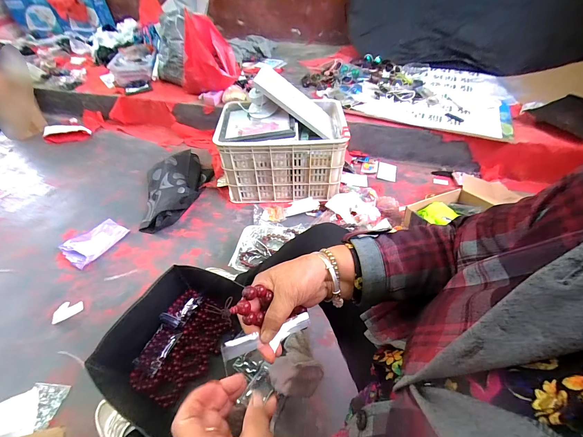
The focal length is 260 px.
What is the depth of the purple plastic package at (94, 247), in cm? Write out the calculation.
Edges: (67, 260), (117, 223)
Physical size ≈ 24.2 cm
Size in pixels = sqrt((117 - 67)^2 + (260 - 223)^2) = 62 px
Depth = focal length * physical size / size in pixels = 260 * 24.2 / 62 = 101.5 cm
